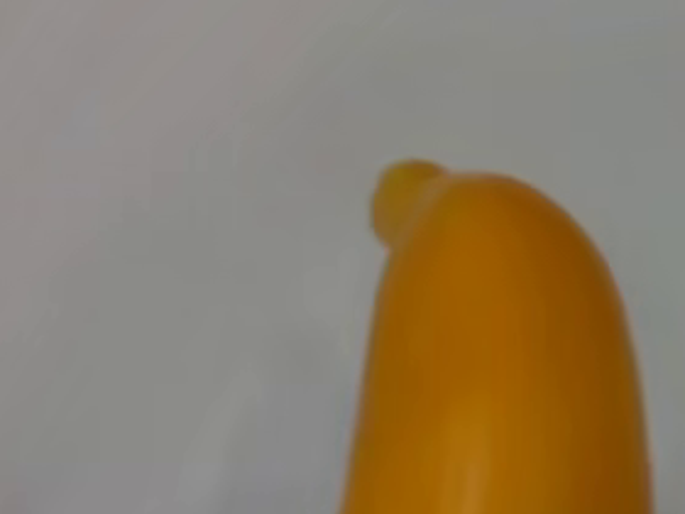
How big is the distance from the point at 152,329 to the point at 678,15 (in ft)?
0.467

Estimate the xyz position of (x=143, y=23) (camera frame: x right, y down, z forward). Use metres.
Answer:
(-0.050, -0.059, 0.380)

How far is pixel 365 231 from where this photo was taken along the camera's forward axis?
0.324 metres

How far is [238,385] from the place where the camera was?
306mm

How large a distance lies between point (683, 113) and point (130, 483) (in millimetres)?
144

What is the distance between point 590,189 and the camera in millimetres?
320

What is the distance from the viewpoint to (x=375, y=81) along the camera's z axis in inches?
13.85

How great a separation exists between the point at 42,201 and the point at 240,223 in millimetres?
49

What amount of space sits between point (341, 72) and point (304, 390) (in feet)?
0.295

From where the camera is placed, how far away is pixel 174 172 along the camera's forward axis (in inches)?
13.64

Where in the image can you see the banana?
[488,510]

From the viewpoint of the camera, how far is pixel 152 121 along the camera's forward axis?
0.358 meters

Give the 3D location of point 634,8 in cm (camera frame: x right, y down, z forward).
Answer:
(7.0, -5.9, 35.0)

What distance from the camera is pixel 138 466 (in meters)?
0.299

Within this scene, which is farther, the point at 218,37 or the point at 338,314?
the point at 218,37

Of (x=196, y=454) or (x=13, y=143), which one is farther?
(x=13, y=143)

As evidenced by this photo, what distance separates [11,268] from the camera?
1.109 ft
